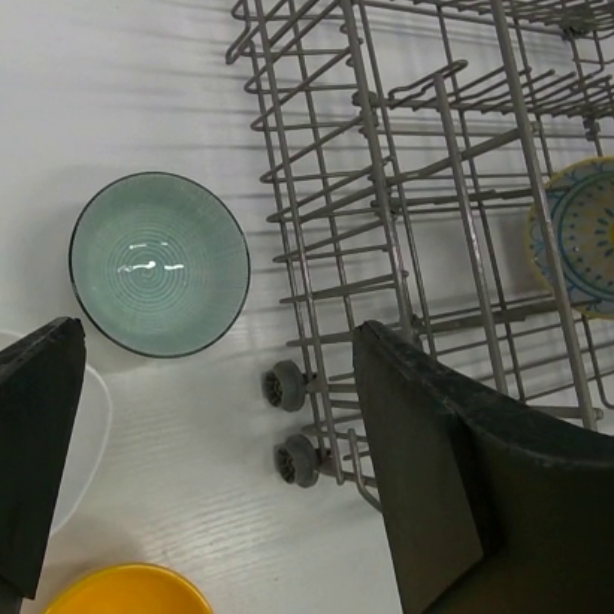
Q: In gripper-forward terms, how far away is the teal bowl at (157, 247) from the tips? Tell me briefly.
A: 170 mm in the pointing direction.
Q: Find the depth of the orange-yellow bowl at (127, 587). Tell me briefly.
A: Somewhere near 318 mm.
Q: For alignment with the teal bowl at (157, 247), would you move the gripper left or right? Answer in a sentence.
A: I'm going with left.
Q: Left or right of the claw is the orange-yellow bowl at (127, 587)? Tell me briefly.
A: Hmm, left.
